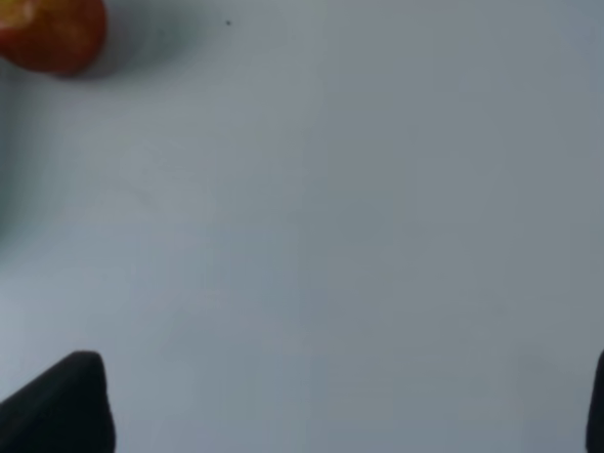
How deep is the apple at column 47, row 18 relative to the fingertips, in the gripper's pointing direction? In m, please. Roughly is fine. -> 0.30 meters
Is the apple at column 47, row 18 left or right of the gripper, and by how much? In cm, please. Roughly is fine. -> left 17 centimeters
